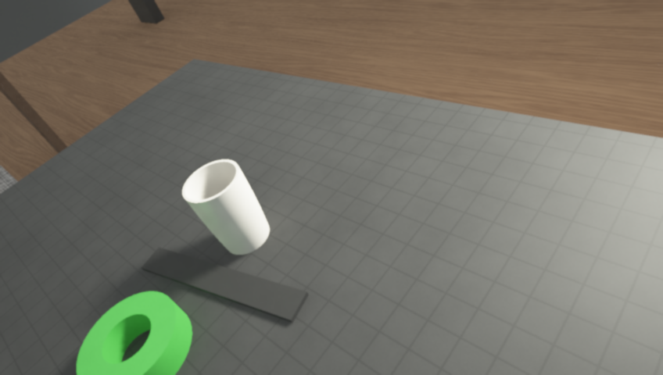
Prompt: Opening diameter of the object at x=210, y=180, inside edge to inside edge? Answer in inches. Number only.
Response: 1.4

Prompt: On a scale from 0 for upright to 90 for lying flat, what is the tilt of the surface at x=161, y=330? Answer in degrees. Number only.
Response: 90

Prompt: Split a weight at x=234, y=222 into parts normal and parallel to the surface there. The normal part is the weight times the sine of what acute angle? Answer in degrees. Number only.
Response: 3

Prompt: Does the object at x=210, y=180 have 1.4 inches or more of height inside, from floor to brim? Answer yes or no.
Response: Yes

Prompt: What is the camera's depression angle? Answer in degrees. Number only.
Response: 40

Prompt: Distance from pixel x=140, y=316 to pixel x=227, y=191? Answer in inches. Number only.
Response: 3.8

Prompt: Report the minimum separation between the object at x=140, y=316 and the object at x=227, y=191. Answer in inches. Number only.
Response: 1.9

